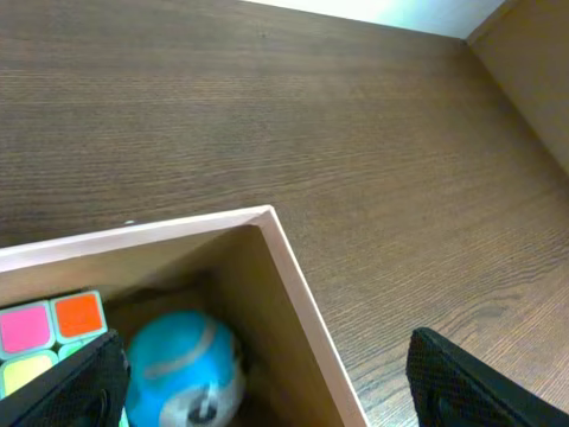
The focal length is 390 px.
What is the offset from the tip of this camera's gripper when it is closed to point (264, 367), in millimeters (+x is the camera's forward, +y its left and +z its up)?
(108, 6, -47)

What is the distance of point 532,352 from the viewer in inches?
15.21

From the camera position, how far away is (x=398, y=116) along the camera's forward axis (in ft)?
1.581

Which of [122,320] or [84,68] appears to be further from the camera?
[84,68]

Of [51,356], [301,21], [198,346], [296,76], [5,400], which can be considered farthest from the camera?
[301,21]

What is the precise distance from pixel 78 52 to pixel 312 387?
0.287 meters

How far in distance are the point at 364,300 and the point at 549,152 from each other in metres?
0.580

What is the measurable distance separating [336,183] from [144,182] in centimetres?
17.5

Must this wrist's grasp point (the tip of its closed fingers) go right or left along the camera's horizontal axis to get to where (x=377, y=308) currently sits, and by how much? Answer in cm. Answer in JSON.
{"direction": "right", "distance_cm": 7.9}

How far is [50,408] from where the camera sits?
0.063 m

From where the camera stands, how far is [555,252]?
51.4 centimetres

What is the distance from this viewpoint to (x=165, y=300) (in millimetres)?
229

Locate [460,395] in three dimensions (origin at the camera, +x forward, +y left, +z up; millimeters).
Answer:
(73, -33, -34)

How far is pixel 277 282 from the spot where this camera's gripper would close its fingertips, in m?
0.072

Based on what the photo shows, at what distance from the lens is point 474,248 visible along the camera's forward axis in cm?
42.4

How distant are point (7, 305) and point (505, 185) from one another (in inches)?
22.58

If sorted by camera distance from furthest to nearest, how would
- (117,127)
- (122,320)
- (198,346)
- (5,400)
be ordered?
(117,127) → (122,320) → (198,346) → (5,400)

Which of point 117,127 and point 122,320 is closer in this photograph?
point 122,320

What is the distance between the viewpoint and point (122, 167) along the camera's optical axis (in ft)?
0.850

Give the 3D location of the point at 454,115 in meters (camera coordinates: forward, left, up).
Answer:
(0.567, -0.247, 0.142)

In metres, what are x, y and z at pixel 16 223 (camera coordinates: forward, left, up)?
(0.209, 0.151, -0.006)

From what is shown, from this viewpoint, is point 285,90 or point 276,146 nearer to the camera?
point 276,146

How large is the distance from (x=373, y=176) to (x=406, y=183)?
0.152ft

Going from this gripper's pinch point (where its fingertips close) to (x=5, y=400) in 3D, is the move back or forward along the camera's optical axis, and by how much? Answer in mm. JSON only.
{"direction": "back", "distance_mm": 34}

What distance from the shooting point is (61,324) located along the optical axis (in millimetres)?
147

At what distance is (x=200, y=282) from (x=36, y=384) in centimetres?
17.5

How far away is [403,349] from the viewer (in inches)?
12.03
